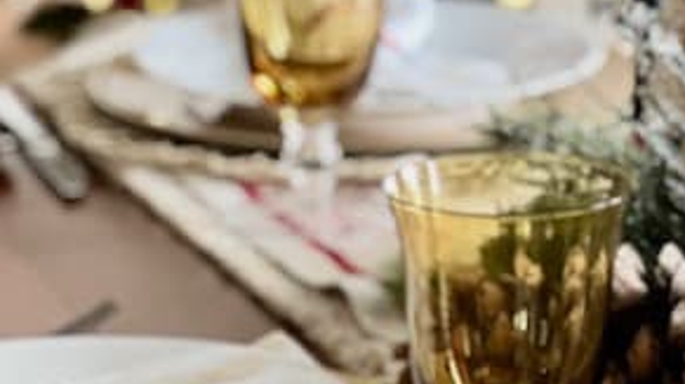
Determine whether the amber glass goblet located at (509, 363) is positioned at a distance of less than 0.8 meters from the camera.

No

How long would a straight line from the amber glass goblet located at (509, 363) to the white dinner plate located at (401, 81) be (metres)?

0.64 meters

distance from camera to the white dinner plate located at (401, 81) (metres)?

2.34 meters

